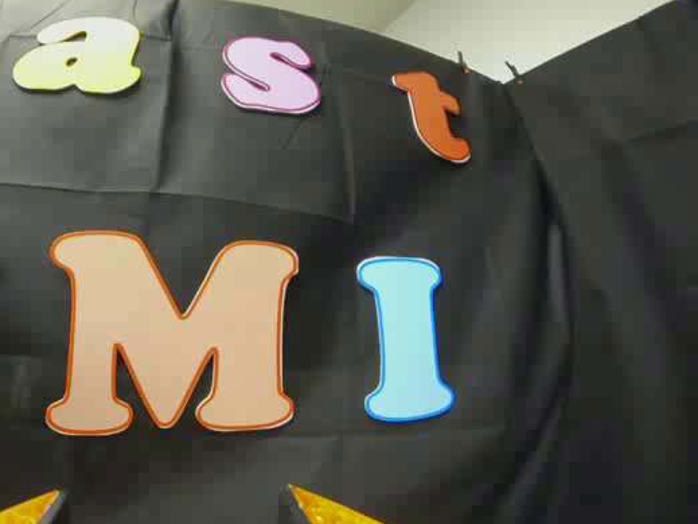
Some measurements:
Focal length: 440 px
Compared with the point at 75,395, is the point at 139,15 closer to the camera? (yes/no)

No

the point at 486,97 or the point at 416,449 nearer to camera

The point at 416,449 is closer to the camera.

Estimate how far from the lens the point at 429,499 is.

It's roughly 0.639 m from the lens.

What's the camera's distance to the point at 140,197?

The camera is 0.593 m from the point at 140,197.

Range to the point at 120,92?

Roughly 0.648 m from the viewpoint.

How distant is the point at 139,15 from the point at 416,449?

approx 1.114 m

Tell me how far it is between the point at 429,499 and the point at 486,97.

I'd say 1.114 m.

